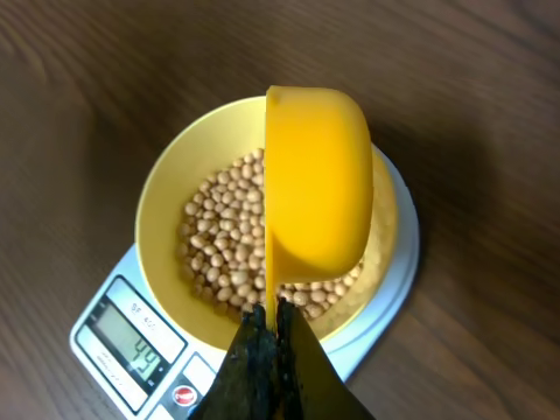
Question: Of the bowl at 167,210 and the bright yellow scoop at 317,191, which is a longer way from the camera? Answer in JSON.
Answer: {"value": "bowl"}

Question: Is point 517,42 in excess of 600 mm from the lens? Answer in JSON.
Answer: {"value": false}

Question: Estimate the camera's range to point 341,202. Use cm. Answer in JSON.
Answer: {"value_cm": 10.2}

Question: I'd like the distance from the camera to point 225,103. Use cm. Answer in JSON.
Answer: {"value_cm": 29.0}

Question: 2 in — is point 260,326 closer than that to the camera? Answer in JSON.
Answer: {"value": false}

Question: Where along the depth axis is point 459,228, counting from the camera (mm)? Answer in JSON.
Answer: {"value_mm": 231}

